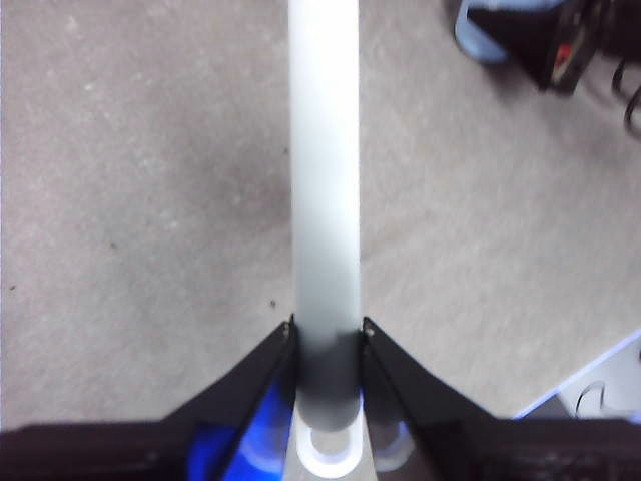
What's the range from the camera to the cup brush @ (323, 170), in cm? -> 10.9 centimeters.
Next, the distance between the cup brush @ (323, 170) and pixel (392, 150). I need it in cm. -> 26.7 centimeters.
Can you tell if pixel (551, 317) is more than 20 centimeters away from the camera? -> Yes.
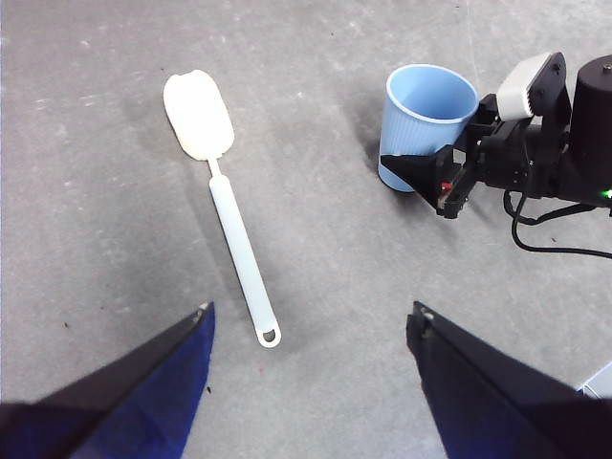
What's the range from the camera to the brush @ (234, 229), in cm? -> 39.0 centimeters.
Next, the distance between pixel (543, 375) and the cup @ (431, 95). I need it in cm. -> 38.4 centimeters.
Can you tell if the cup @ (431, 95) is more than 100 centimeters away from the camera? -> No.
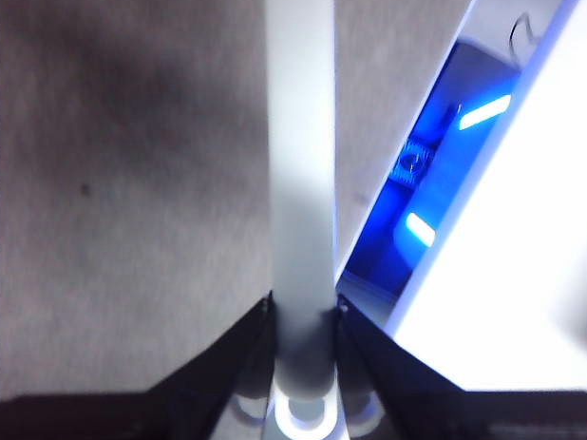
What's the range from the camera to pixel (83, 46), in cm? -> 23.8 centimeters.
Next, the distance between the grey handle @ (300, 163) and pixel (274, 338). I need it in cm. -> 4.8 centimeters.
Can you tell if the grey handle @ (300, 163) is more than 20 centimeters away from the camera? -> No.
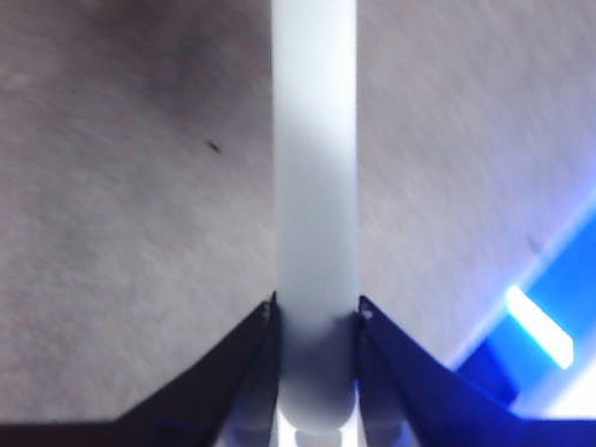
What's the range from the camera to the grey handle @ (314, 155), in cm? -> 10.9 centimeters.
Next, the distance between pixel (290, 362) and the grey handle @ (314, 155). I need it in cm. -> 4.4 centimeters.
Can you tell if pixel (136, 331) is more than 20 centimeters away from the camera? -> Yes.
